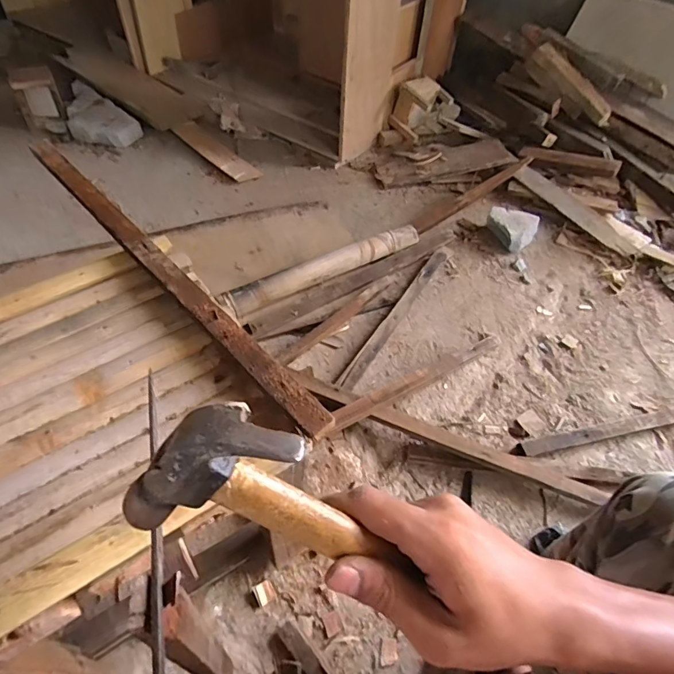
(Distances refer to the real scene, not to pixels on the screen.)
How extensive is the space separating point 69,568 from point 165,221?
109.6 centimetres

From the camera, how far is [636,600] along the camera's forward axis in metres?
0.246

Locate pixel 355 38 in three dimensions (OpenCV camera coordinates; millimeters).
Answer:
(49, -804, 1213)

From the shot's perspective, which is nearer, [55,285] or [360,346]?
[55,285]

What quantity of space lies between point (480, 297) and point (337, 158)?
67.9 cm

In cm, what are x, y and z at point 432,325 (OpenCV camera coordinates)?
(22.6, -2.8, 106.6)

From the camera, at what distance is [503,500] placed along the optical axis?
33.93 inches

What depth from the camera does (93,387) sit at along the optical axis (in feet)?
1.565

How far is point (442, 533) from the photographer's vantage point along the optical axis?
215 mm

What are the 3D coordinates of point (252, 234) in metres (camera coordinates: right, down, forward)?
(-0.230, -0.281, 1.234)

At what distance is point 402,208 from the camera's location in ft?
4.438

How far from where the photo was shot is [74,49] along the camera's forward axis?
1.802 m

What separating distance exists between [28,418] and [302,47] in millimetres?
1832

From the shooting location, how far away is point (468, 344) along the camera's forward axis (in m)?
1.045

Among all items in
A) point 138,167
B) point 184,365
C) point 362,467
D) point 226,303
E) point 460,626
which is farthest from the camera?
point 138,167

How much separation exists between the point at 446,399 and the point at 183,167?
3.654ft

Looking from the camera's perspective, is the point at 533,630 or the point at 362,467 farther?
the point at 362,467

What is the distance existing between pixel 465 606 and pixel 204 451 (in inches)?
5.49

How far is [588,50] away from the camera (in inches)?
61.65

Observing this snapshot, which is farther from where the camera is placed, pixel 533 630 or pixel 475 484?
pixel 475 484

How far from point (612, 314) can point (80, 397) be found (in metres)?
1.208

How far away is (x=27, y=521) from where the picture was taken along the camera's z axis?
393 mm

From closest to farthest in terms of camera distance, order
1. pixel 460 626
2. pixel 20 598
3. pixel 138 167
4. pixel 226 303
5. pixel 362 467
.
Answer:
pixel 460 626 < pixel 20 598 < pixel 362 467 < pixel 226 303 < pixel 138 167
